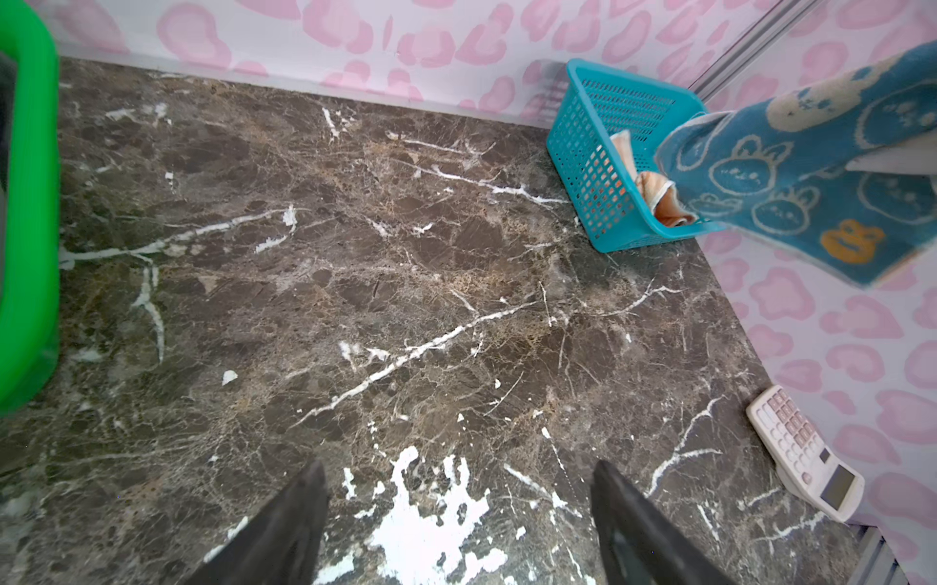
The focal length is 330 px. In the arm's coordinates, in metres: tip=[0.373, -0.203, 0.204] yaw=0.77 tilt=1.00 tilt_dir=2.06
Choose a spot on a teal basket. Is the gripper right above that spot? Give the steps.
Teal basket: pixel (588, 167)
Going straight down, the gripper lands at: (350, 477)
Gap right in the picture ≈ 0.251 m
Gap up in the picture ≈ 0.341 m
Picture right, in the arm's axes = (cos(yaw), sin(yaw)) = (cos(0.77), sin(0.77)) = (0.718, 0.696)
Picture up, in the arm's axes = (-sin(yaw), cos(yaw)) = (-0.696, 0.718)
Move = gap right · picture right + gap up · picture up = 0.251 · (0.718, 0.696) + 0.341 · (-0.696, 0.718) = (-0.057, 0.420) m
New position = tip + move = (0.373, -0.203) + (-0.057, 0.420) = (0.316, 0.217) m
Length of the move = √((-0.057)² + 0.420²) = 0.424 m
Lined up (within 0.02 m)? 0.424 ≥ 0.02, so no
